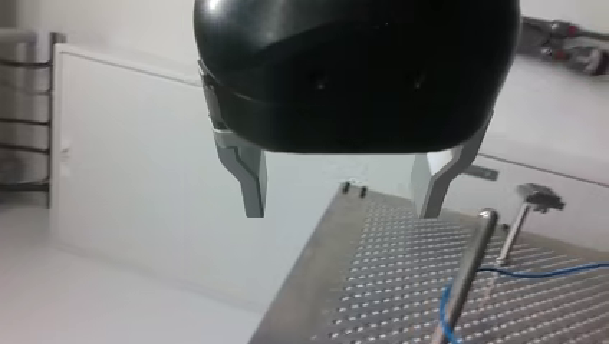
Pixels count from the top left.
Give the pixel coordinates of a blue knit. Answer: Blue knit not visible.
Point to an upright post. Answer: (466, 280)
